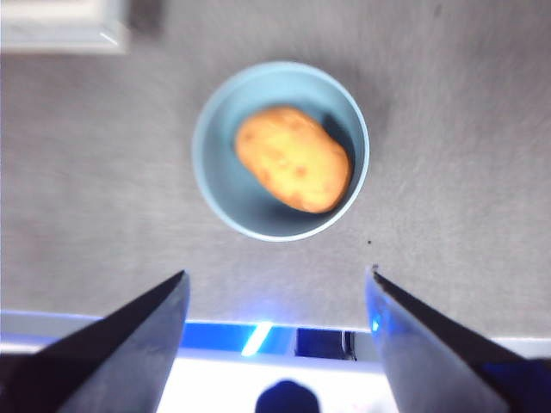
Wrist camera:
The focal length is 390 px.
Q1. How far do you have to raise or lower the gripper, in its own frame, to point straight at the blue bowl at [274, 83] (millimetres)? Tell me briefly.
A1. Go 53 mm up.

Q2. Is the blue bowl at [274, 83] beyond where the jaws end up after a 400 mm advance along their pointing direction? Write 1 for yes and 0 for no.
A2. 0

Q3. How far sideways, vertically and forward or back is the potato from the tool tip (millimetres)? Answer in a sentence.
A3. To touch the potato, the robot must shift its gripper 2 mm right, 15 mm up and 141 mm forward.

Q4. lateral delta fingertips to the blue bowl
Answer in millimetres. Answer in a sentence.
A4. The left/right displacement of the blue bowl relative to the tool tip is 5 mm left.

